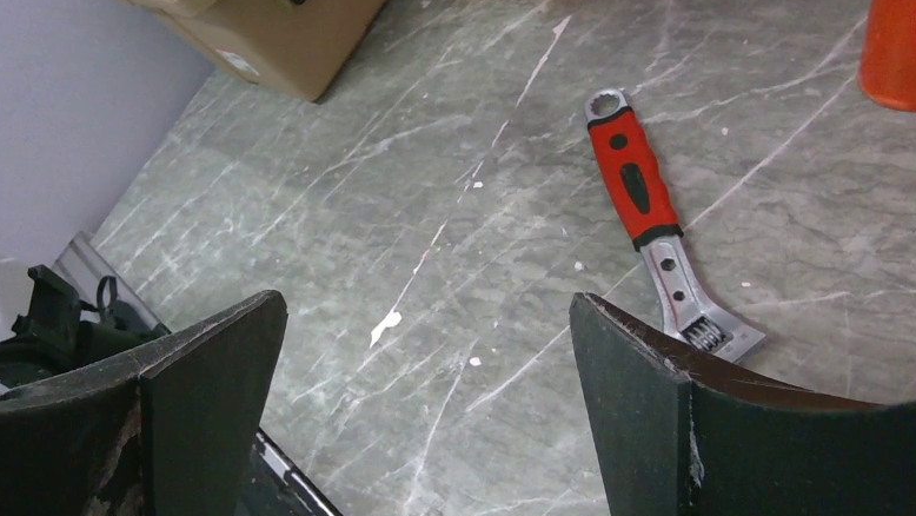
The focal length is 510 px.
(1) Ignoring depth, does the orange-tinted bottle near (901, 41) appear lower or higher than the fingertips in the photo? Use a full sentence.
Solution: The orange-tinted bottle near (901, 41) is higher in the photo.
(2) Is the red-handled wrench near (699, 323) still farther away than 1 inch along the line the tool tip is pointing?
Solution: yes
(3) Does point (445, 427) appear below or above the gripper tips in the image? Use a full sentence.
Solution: In the image, point (445, 427) is below the gripper tips.
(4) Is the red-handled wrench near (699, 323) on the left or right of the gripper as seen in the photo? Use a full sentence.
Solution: From the hand's current position, the red-handled wrench near (699, 323) is to the right.
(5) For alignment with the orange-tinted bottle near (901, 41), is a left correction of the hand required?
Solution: no
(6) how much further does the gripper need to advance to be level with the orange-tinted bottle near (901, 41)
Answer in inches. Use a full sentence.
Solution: The gripper's remaining advance to be level with the orange-tinted bottle near (901, 41) is 6.2 inches.
